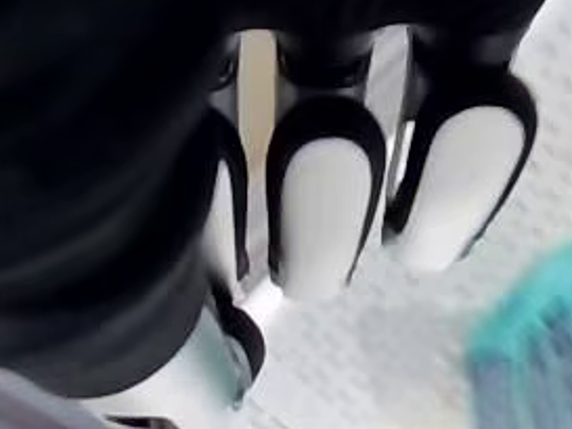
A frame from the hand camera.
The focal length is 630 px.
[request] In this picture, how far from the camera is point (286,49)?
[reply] 9.0 cm.
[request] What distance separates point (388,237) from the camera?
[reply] 11.5 cm.
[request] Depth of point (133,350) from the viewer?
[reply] 7.1 cm.
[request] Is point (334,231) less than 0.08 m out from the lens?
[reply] No.
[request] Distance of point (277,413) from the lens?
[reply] 25.6 cm.
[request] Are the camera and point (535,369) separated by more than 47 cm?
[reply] No.
